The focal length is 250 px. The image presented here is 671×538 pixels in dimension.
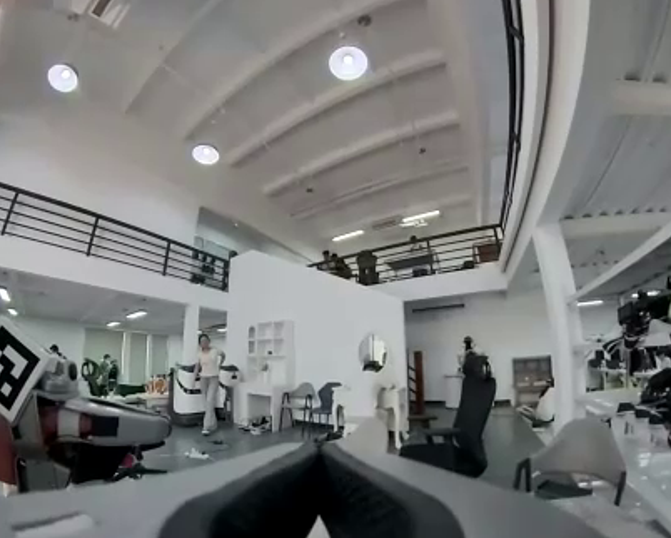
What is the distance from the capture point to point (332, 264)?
23.187 ft

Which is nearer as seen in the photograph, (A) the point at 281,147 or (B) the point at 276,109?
(B) the point at 276,109

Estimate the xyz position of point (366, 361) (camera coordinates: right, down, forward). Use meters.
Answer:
(0.486, 1.398, 3.648)

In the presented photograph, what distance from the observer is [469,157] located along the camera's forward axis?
5.820 meters

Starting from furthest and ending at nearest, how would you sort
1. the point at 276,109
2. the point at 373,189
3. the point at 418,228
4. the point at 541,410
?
the point at 418,228 > the point at 373,189 > the point at 276,109 > the point at 541,410

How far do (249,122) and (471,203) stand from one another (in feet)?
22.510

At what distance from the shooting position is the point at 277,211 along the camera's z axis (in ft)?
26.167

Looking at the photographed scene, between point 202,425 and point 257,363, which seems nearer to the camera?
point 202,425

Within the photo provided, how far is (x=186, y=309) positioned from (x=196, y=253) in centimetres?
134.4

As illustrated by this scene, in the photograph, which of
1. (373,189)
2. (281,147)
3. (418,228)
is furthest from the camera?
(418,228)

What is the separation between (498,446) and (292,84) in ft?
22.925

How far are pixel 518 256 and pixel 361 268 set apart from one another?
353.6cm

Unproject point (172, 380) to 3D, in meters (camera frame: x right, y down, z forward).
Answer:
(-2.847, 1.843, 3.587)

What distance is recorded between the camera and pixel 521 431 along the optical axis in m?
2.808

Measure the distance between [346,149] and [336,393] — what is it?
5596mm

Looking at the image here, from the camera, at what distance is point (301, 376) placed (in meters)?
4.016

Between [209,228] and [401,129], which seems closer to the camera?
[401,129]

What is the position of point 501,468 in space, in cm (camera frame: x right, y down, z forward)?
(176.6, 193.9, 182.3)

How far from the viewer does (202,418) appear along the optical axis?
139.64 inches

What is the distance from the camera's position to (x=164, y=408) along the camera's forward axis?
3580mm

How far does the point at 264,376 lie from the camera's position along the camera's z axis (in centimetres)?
424.3

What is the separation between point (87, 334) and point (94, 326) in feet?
0.996

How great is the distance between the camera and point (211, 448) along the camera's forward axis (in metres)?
2.463
